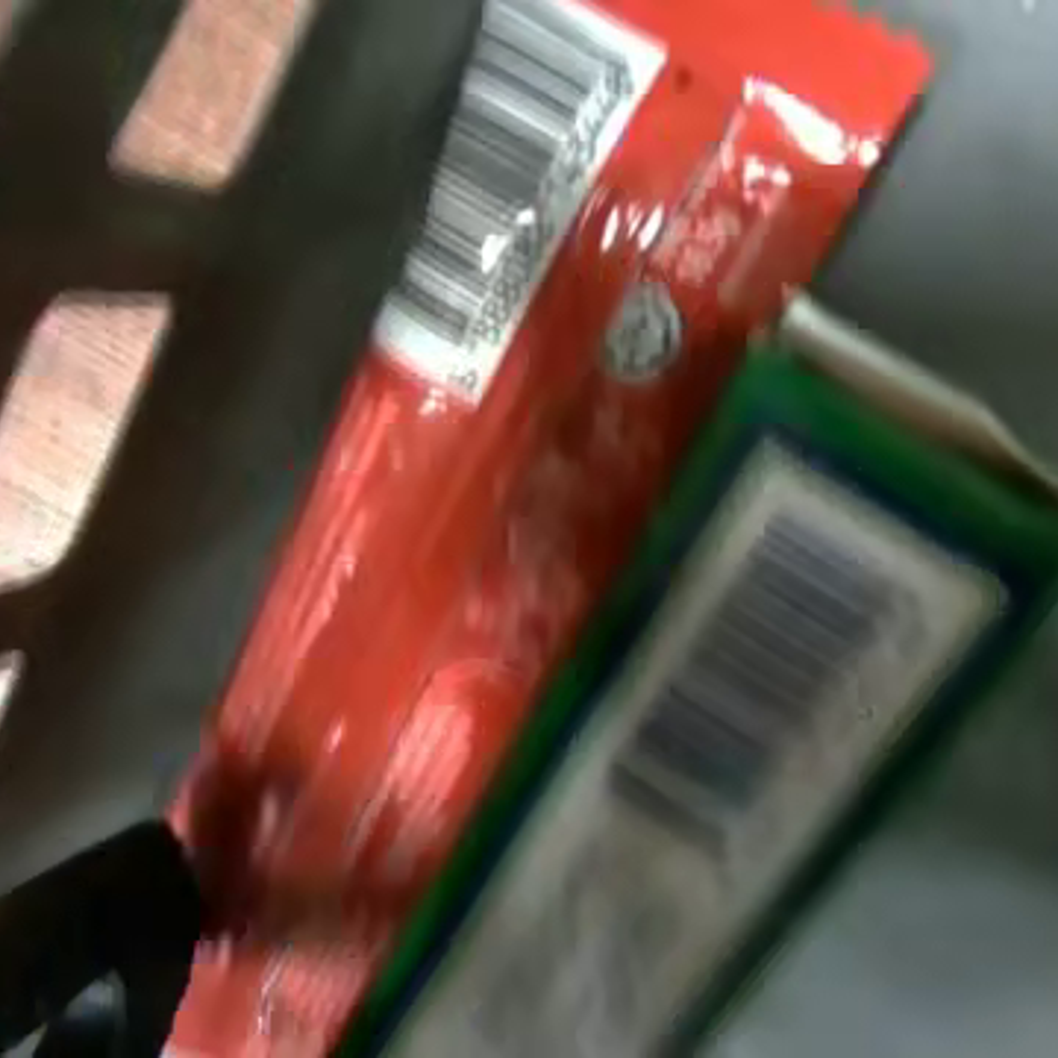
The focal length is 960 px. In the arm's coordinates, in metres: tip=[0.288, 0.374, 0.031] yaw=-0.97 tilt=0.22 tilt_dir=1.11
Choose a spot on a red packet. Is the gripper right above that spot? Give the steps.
Red packet: at (527, 501)
Spot straight below the gripper: (672, 813)
Error right in the picture ≈ -0.014 m
Error up in the picture ≈ 0.036 m
Picture right, in the arm's axes = (cos(yaw), sin(yaw)) = (cos(-0.97), sin(-0.97)) = (0.565, -0.825)
Picture up, in the arm's axes = (-sin(yaw), cos(yaw)) = (0.825, 0.565)
Move = error right × picture right + error up × picture up = -0.014 × (0.565, -0.825) + 0.036 × (0.825, 0.565) = (0.022, 0.032) m
Goal = tip + move = (0.288, 0.374) + (0.022, 0.032) = (0.310, 0.406) m
Distance to move = √(0.022² + 0.032²) = 0.039 m
Lined up (within 0.02 m)? 0.039 ≥ 0.02, so no
